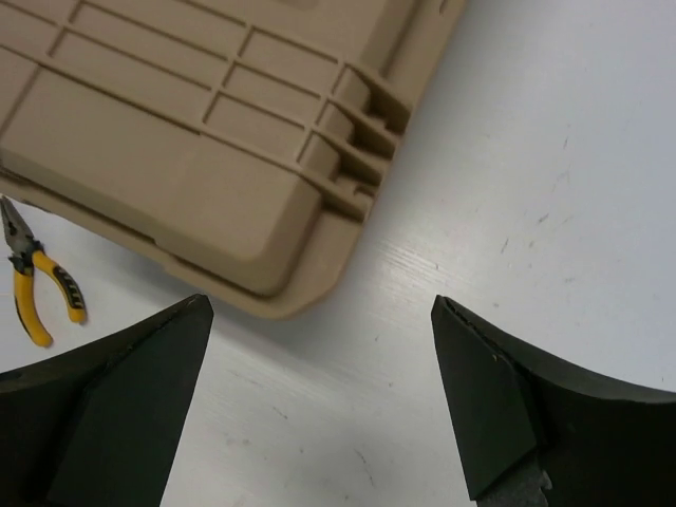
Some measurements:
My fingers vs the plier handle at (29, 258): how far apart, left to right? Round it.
Left 30 cm.
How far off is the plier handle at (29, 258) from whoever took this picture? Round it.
40 cm.
